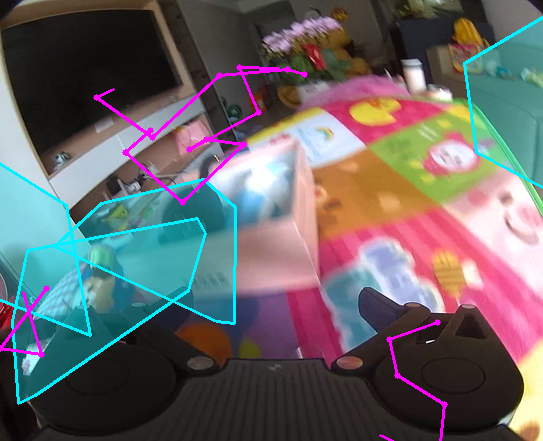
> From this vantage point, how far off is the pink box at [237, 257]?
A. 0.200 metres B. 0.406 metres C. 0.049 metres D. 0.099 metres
A
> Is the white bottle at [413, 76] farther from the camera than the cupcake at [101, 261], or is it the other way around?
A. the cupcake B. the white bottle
B
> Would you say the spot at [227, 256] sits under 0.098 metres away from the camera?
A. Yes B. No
B
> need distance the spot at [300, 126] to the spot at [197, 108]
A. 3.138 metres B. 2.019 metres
B
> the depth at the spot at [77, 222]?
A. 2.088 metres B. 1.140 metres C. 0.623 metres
B
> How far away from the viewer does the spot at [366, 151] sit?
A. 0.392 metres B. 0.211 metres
A
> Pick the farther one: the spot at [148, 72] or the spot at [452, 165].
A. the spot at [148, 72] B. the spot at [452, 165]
A
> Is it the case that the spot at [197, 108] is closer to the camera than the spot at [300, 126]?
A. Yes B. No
B
